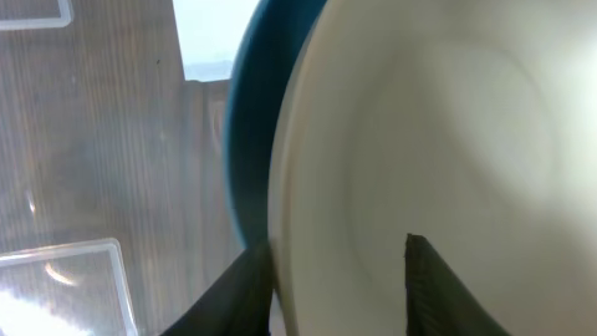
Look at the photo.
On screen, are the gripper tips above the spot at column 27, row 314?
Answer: yes
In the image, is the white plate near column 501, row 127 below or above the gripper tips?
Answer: above
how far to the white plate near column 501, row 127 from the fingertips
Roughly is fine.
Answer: about 12 cm
